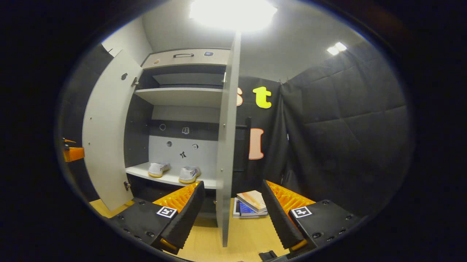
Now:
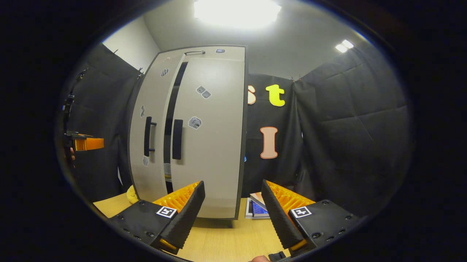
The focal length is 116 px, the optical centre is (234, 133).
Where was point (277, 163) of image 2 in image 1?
[263, 164]
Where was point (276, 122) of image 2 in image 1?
[262, 124]
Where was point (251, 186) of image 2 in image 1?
[238, 186]
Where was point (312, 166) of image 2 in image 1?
[297, 166]
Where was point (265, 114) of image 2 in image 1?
[251, 116]
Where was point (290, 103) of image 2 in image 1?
[277, 105]
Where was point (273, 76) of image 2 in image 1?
[261, 79]
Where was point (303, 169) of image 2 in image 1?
[289, 170]
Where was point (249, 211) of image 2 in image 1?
[236, 210]
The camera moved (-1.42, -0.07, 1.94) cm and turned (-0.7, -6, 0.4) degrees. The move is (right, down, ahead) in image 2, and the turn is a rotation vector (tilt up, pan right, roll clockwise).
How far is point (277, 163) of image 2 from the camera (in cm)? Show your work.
In image 1: (263, 164)
Lens distortion: too large to triangulate
Depth ≈ 99.5 cm
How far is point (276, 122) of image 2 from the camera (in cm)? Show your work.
In image 1: (262, 124)
Lens distortion: small
Corrected for the turn = (262, 124) rotated by (0.7, 6, -0.4) degrees = (275, 122)
Parallax in x = 275 - 276 = -1 px, too small to triangulate
Depth ≈ 101.8 cm
